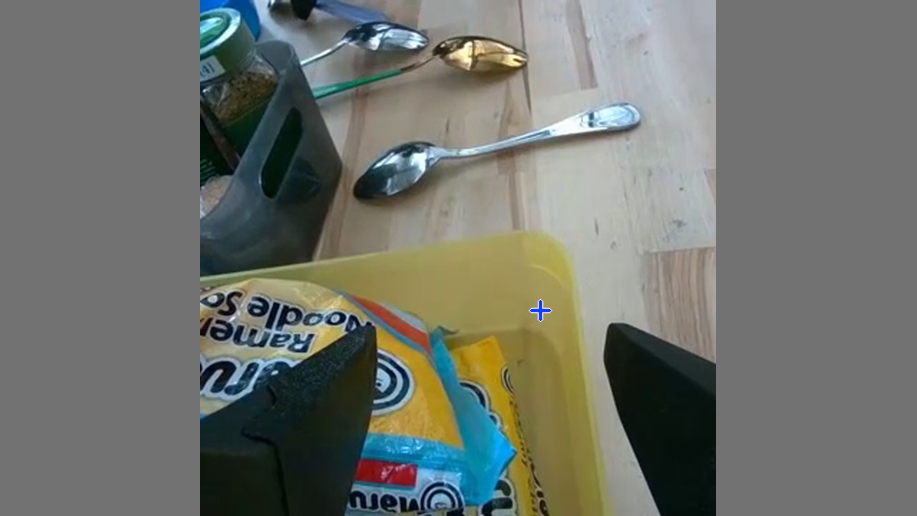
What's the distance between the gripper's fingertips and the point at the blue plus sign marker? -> about 4.0 inches
